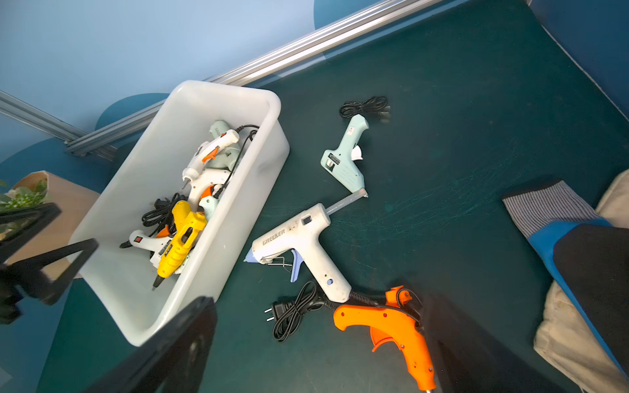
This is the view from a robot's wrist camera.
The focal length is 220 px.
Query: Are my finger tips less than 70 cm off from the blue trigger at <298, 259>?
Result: yes
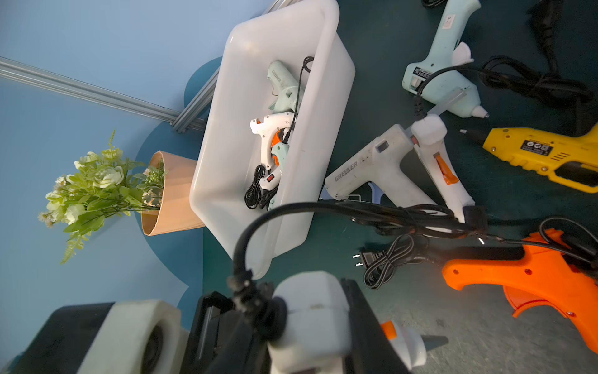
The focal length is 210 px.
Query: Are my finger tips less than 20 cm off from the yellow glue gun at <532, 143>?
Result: no
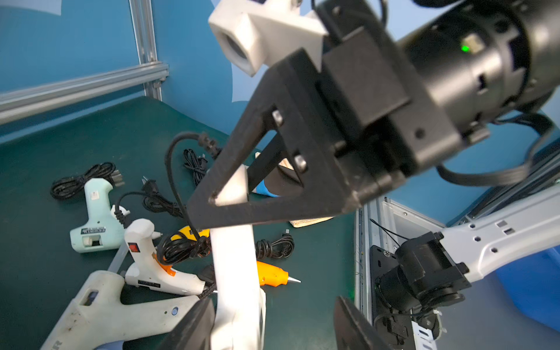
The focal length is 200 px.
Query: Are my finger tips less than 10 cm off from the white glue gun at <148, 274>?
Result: no
